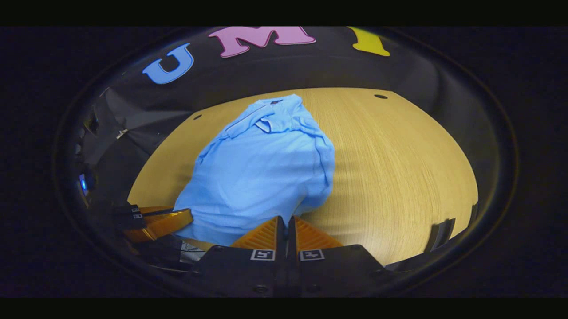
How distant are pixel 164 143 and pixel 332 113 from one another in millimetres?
782

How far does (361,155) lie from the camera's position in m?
0.239

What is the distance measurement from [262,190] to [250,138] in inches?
7.26

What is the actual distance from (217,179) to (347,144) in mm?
269

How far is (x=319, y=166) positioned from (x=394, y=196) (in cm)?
14.2

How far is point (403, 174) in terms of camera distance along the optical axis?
0.187 meters

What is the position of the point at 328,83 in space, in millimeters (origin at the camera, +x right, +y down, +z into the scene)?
(203, -416, 538)

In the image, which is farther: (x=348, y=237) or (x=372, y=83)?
(x=372, y=83)

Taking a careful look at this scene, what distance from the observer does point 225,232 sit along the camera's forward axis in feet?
0.539

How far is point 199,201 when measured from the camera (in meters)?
0.207

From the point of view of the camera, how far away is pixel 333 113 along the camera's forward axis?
0.362 metres

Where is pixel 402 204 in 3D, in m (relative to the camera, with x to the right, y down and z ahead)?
(0.181, 0.072, 0.153)

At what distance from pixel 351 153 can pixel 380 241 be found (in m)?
0.183

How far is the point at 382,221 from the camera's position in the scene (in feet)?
0.481

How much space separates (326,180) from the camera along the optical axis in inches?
8.23

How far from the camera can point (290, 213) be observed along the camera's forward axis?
17.6 cm

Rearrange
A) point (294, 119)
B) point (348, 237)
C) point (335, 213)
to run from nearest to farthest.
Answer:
point (348, 237)
point (335, 213)
point (294, 119)

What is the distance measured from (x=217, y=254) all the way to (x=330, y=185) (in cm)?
17.9

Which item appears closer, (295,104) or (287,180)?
(287,180)

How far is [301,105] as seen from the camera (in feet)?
1.370

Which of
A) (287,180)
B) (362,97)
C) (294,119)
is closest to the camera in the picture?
(287,180)

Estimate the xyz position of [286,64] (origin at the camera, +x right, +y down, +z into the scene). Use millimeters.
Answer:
(7, -459, 444)

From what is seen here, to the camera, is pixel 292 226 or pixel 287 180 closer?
pixel 292 226
